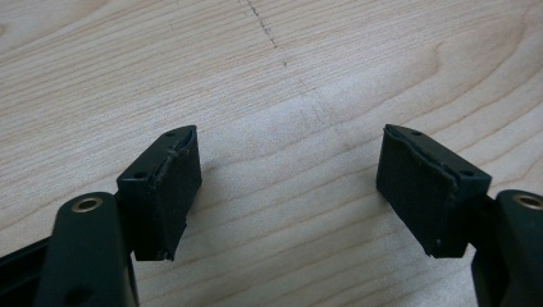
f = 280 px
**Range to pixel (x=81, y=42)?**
In this image, the depth of pixel (x=81, y=42) is roughly 12.7 centimeters.

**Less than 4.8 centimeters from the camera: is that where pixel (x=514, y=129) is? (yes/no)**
no

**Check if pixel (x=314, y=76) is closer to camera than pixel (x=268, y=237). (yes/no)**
no

